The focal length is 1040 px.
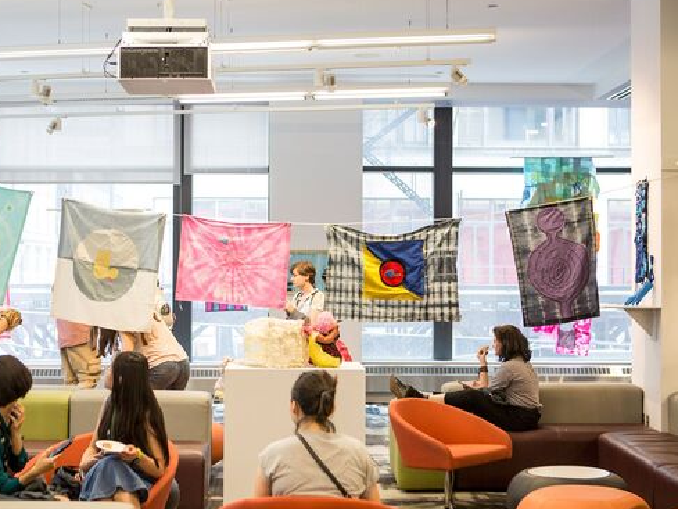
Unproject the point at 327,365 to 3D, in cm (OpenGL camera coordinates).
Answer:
(-7, -72, -675)

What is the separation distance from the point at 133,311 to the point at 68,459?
219cm

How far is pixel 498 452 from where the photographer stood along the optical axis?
23.4 feet

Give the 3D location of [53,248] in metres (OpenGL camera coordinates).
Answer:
(-3.65, 0.07, -13.20)

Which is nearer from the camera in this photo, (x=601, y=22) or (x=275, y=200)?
(x=601, y=22)

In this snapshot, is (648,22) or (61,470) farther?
(648,22)

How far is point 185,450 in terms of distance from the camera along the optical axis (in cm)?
675

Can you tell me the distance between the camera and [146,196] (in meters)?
13.0

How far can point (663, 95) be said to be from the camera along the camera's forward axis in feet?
26.1

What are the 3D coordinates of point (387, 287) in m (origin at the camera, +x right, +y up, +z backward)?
(0.41, -0.28, -8.80)

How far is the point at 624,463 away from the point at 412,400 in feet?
4.85

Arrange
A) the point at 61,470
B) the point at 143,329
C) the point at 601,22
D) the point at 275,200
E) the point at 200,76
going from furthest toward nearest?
the point at 275,200 > the point at 601,22 > the point at 143,329 > the point at 200,76 > the point at 61,470

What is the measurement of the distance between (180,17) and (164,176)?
142 inches

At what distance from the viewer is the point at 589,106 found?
1323cm

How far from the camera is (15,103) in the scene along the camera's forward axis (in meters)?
12.6

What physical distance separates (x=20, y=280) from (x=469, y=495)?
7483mm

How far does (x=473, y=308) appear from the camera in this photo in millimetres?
13210

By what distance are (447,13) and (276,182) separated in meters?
3.87

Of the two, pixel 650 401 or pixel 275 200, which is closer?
pixel 650 401

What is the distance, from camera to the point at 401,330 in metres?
13.2

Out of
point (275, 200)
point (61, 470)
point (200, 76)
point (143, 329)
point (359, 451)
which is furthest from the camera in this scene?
point (275, 200)

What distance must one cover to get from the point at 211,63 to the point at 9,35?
4440 millimetres

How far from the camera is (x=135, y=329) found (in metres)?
7.72
